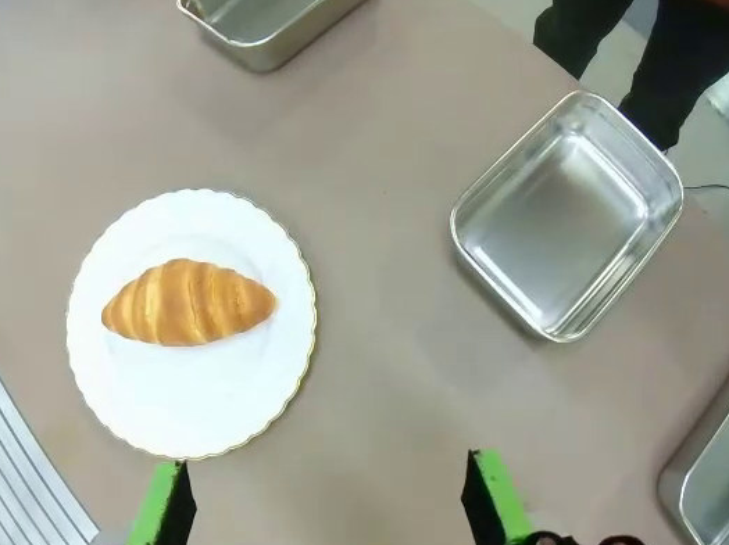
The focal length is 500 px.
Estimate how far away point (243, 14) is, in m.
0.433
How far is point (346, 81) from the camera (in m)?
0.409
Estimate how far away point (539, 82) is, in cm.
37.5
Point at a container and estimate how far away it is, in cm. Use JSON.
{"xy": [556, 229], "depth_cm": 36.2}
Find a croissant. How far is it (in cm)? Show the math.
Pixel: (185, 303)
Opposite edges: (188, 260), (188, 345)
Apparent size = 345 − 260 = 85 px
True size ≈ 6.6 cm
Depth = focal length × true size ÷ apparent size = 500 × 6.6 ÷ 85 = 38.8 cm
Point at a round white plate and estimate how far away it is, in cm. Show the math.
Pixel: (192, 402)
Opposite edges: (191, 190), (191, 458)
Apparent size = 458 − 190 = 268 px
True size ≈ 22.1 cm
Depth = focal length × true size ÷ apparent size = 500 × 22.1 ÷ 268 = 41.2 cm
